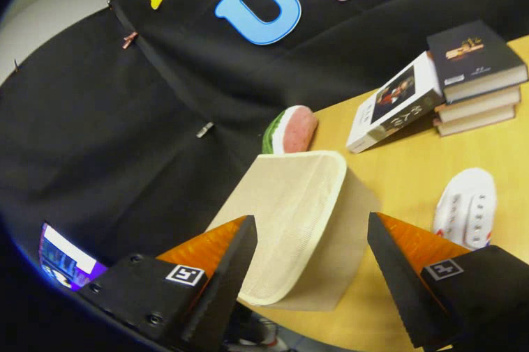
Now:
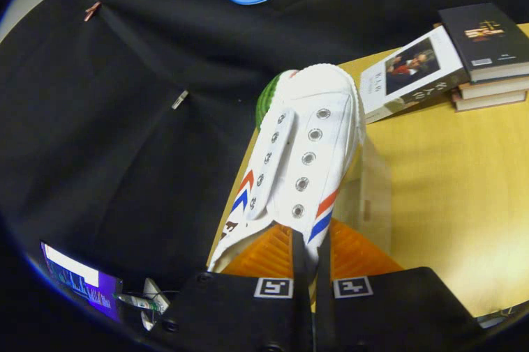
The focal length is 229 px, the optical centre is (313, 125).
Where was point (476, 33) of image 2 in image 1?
[455, 53]
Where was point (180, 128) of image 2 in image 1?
[202, 155]
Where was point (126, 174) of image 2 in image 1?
[145, 188]
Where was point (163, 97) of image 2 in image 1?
[190, 126]
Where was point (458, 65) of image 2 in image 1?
[432, 86]
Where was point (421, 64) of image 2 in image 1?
[402, 91]
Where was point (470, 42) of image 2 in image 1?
[448, 62]
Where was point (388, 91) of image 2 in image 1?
[372, 121]
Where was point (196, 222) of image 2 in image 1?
hidden
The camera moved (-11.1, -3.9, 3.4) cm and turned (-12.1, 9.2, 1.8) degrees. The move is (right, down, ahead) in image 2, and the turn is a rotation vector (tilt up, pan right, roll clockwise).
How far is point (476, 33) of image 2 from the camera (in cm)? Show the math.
Match in image 1: (455, 53)
Lens distortion: too large to triangulate
Estimated depth ~ 34.7 cm
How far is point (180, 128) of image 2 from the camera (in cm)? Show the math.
Match in image 1: (202, 155)
Lens distortion: too large to triangulate
Estimated depth ~ 92.6 cm
